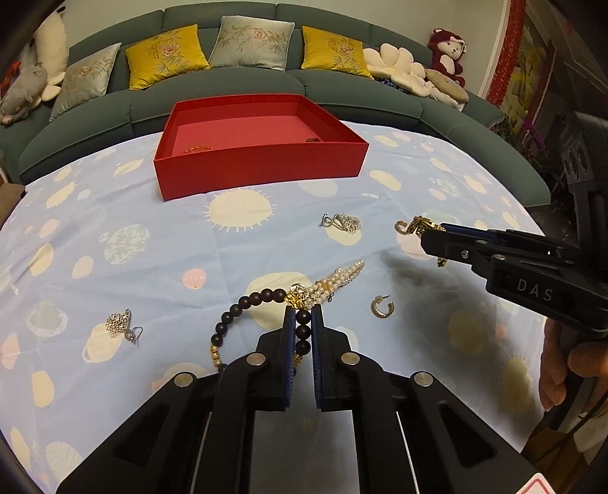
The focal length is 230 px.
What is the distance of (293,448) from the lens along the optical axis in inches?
3.99

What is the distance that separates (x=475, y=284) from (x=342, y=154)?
0.682 feet

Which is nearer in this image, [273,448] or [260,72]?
[273,448]

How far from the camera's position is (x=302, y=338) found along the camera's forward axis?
118mm

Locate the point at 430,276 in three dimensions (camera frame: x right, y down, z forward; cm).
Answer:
(11.8, 2.0, 19.9)

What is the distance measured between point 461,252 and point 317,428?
13.7cm

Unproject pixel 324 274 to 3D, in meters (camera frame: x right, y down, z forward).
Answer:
(0.015, 0.015, 0.184)

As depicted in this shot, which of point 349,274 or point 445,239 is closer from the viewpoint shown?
point 445,239

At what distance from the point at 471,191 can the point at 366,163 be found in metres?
0.22

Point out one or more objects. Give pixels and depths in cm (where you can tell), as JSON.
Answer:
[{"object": "filigree earring", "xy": [122, 323], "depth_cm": 12.7}, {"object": "red box", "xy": [262, 160], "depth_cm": 22.3}, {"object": "pearl bracelet", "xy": [338, 279]}, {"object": "silver earring", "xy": [342, 221], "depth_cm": 22.6}, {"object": "blue patterned cloth", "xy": [114, 213], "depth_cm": 19.1}, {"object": "gold hoop", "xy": [381, 306]}]

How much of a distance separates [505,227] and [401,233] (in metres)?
0.26

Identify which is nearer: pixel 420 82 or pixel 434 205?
pixel 434 205

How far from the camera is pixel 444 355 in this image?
15.0 cm

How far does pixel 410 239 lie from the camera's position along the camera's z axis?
227 mm

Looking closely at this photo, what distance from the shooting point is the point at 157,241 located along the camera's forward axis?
0.18m

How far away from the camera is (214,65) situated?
0.85 m

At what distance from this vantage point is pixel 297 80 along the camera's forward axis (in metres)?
0.81

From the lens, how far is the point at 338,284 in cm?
17.5
